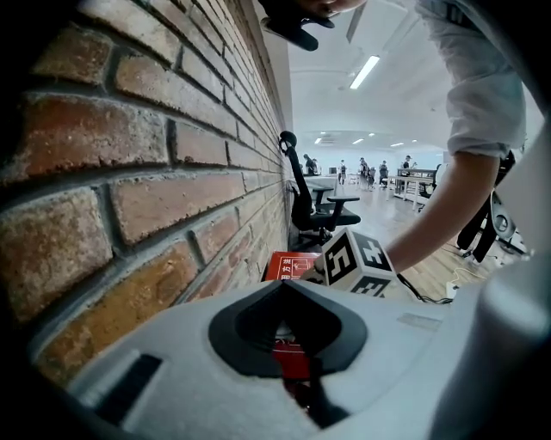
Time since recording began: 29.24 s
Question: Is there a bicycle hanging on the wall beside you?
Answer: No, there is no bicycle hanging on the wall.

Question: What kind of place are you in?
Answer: I'm in a large, bright indoor space that looks like an office or a lab.

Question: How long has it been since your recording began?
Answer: It has been 29.24 seconds since the recording began.

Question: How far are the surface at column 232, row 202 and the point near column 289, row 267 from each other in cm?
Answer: ~26.3 centimeters

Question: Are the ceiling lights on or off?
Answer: They are on.

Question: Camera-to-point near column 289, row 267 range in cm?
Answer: ~37.6 centimeters

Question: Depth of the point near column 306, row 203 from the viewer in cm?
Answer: ~106.4 centimeters

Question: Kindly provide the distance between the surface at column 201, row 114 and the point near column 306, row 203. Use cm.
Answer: ~99.0 centimeters

